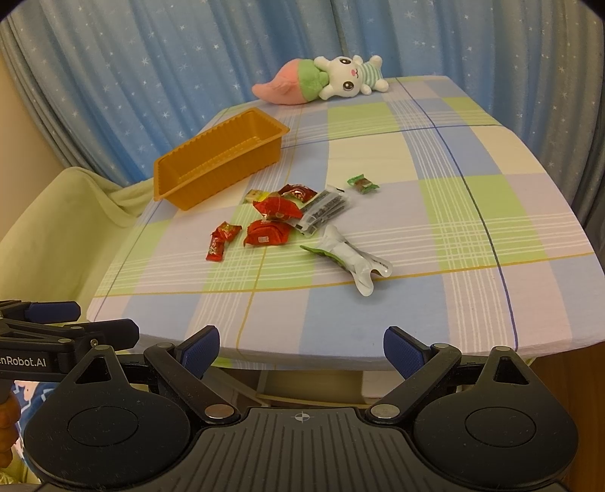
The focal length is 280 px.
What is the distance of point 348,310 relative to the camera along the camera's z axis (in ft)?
0.951

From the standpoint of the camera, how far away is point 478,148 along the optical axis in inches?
15.91

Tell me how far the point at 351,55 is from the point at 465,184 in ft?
2.235

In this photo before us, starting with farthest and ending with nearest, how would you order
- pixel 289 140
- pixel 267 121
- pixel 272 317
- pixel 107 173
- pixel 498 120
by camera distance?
pixel 107 173, pixel 498 120, pixel 289 140, pixel 267 121, pixel 272 317

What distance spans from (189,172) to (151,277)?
12.17 inches

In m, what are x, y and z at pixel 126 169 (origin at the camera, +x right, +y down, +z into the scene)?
(-0.920, -0.482, 1.217)

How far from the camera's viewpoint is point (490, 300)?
24.5cm

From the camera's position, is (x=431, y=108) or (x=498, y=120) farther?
(x=498, y=120)

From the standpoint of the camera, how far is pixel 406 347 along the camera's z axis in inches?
4.13

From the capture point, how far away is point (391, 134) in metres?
0.493

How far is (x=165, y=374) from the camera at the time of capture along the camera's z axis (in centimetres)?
7.0

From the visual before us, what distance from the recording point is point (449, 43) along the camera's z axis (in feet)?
2.112

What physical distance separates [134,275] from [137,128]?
1.018 m

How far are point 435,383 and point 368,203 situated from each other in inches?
13.54

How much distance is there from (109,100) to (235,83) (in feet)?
2.101

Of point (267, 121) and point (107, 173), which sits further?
point (107, 173)

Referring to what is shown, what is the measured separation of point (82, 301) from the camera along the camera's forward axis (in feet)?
3.271

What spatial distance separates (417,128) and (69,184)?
1461 millimetres

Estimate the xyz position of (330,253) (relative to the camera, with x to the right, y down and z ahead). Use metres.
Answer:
(0.032, -0.010, 0.317)

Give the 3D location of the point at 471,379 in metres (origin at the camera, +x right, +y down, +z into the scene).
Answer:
(0.057, 0.040, 0.077)

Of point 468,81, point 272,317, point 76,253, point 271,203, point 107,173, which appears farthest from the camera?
point 107,173

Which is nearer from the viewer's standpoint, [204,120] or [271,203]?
[271,203]

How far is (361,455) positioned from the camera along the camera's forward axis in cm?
4.3
